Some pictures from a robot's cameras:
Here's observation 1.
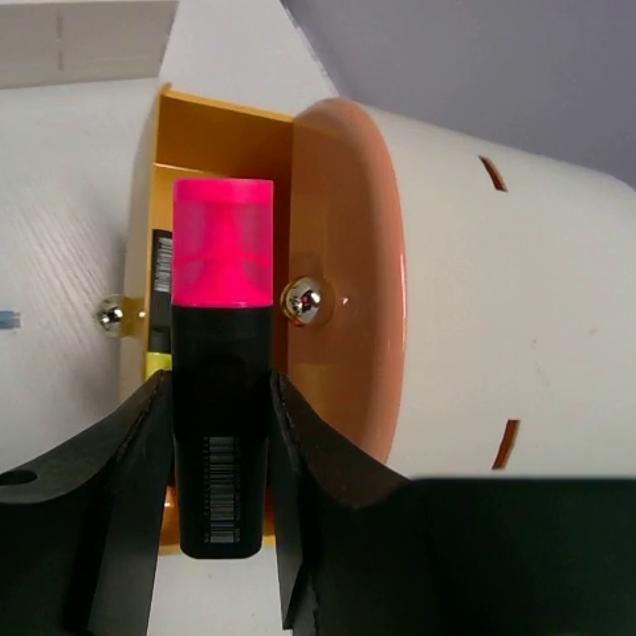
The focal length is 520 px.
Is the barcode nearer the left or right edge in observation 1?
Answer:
left
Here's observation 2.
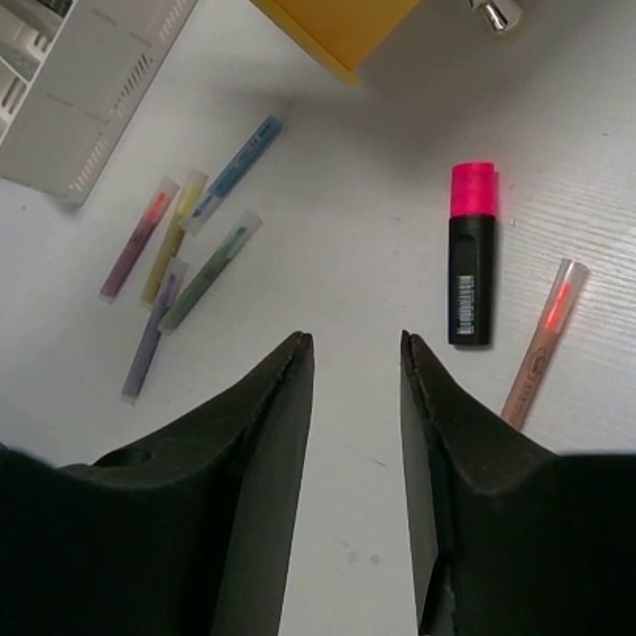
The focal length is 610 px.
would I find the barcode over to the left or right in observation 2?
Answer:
right
